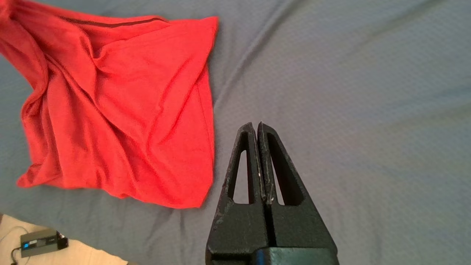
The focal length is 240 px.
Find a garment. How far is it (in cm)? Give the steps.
Location: (116, 110)
Endpoints: (97, 188), (112, 17)
Apparent size = sqrt((112 - 97)**2 + (188 - 17)**2) = 172 px
True size ~ 29.0 cm
Depth = focal length * true size / apparent size = 240 * 29.0 / 172 = 40.5 cm
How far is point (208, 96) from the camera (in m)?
0.357
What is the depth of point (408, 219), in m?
0.249
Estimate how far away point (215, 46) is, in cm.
37.3
